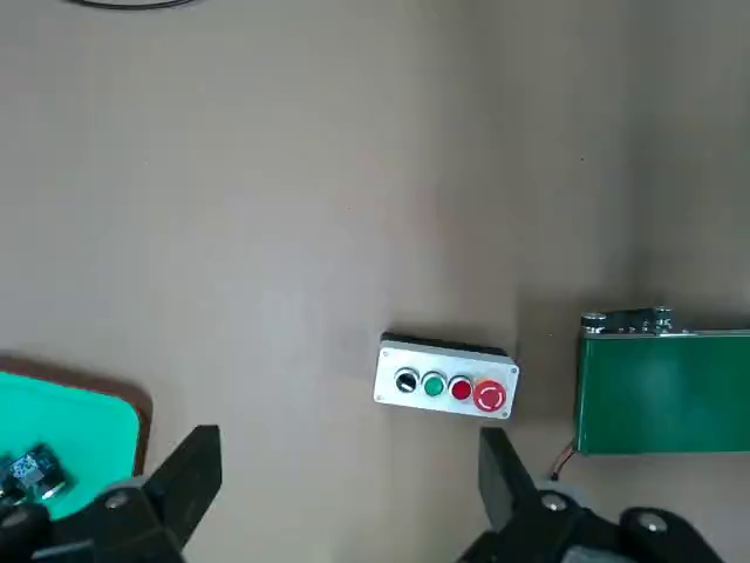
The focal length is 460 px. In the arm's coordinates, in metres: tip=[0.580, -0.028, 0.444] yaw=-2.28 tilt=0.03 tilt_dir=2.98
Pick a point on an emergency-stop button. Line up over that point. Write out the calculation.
Emergency-stop button: at (488, 393)
Going straight down, the gripper lands at: (371, 275)
Gap right in the image ≈ 0.138 m
Gap up in the image ≈ -0.130 m
Image right, in the arm's axes = (cos(yaw), sin(yaw)) = (cos(-2.28), sin(-2.28)) = (-0.651, -0.759)
Image up, in the arm's axes = (-sin(yaw), cos(yaw)) = (0.759, -0.651)
Move = gap right × image right + gap up × image up = 0.138 × (-0.651, -0.759) + (-0.130) × (0.759, -0.651) = (-0.189, -0.020) m
Goal = tip + move = (0.580, -0.028) + (-0.189, -0.020) = (0.391, -0.048) m
Distance to move = √((-0.189)² + (-0.020)²) = 0.190 m
Lined up before moving (within 0.02 m)? 0.190 ≥ 0.02, so no
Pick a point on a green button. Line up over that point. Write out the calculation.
Green button: at (434, 386)
Going straight down, the gripper lands at: (371, 275)
Gap right in the image ≈ 0.076 m
Gap up in the image ≈ -0.126 m
Image right, in the arm's axes = (cos(yaw), sin(yaw)) = (cos(-2.28), sin(-2.28)) = (-0.651, -0.759)
Image up, in the arm's axes = (-sin(yaw), cos(yaw)) = (0.759, -0.651)
Move = gap right × image right + gap up × image up = 0.076 × (-0.651, -0.759) + (-0.126) × (0.759, -0.651) = (-0.145, 0.024) m
Goal = tip + move = (0.580, -0.028) + (-0.145, 0.024) = (0.435, -0.004) m
Distance to move = √((-0.145)² + 0.024²) = 0.147 m
Lined up before moving (within 0.02 m)? 0.147 ≥ 0.02, so no
